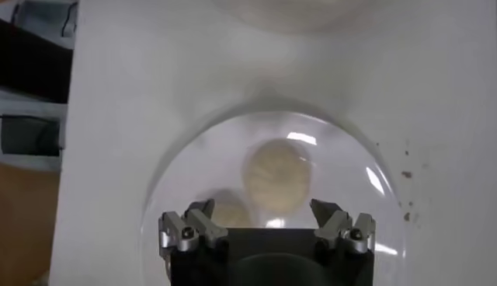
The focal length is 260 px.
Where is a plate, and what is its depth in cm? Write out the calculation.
Position in the image: (203, 175)
Opposite edges: (150, 198), (395, 198)
Span in pixels = 395 - 150 = 245 px
Physical span ≈ 28.7 cm
Depth = focal length · physical span / span in pixels = 260 · 28.7 / 245 = 30.5 cm
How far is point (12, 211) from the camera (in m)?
0.930
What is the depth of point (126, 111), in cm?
31.3
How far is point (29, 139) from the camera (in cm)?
78.2
